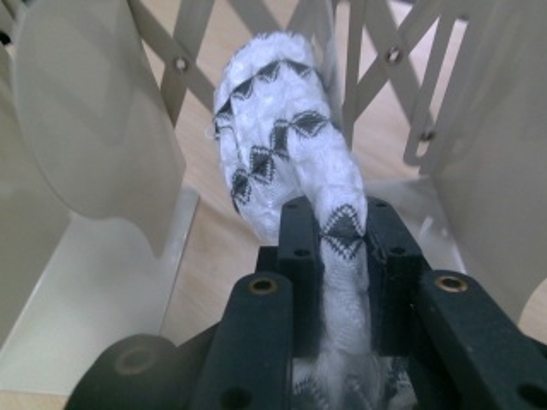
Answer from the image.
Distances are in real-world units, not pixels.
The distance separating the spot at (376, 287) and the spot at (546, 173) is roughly twelve centimetres.
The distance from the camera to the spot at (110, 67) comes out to sixteen centimetres.
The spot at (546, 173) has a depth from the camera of fifteen centimetres.
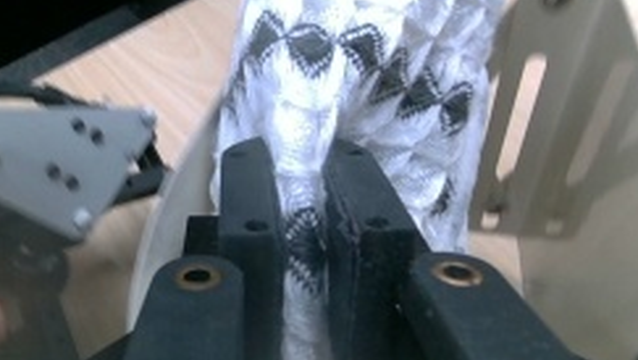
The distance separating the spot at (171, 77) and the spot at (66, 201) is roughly twenty-three centimetres.
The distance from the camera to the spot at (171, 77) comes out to forty centimetres.
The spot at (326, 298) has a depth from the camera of nine centimetres.
